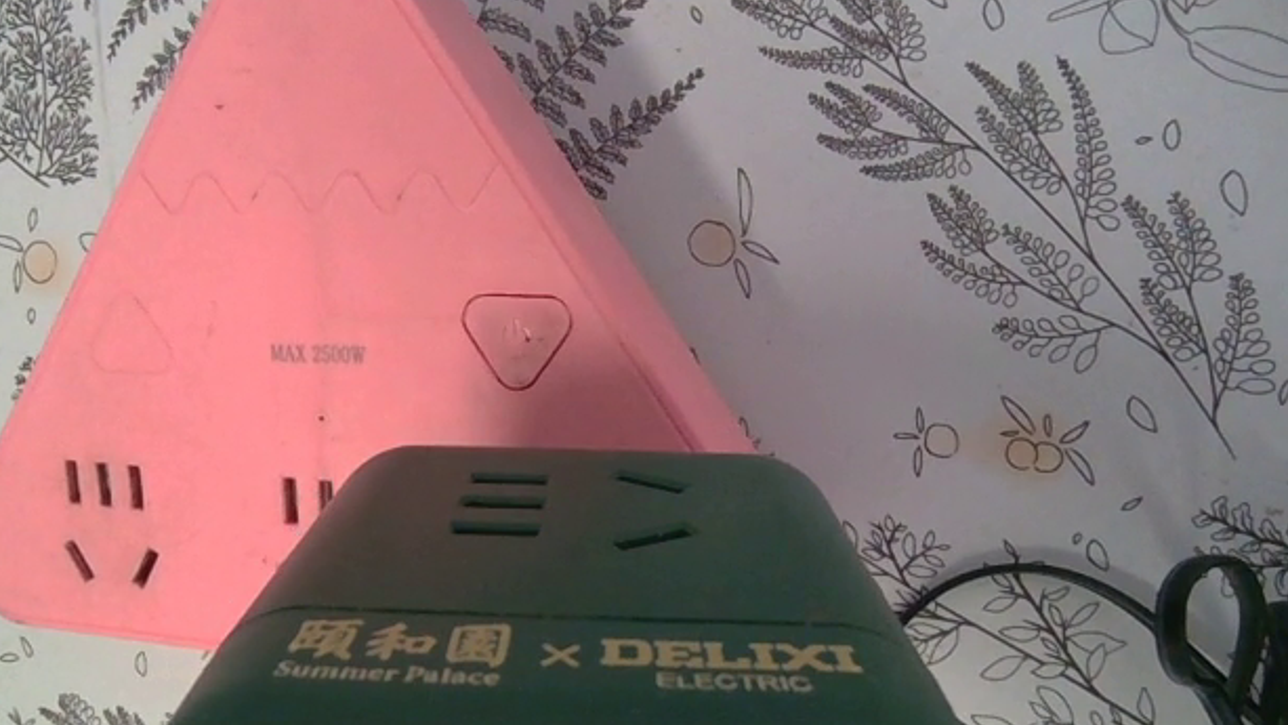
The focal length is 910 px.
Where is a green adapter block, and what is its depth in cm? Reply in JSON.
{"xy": [568, 719], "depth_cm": 5.9}
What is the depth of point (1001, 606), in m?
0.150
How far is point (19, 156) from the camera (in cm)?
19.5
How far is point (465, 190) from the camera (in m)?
0.128
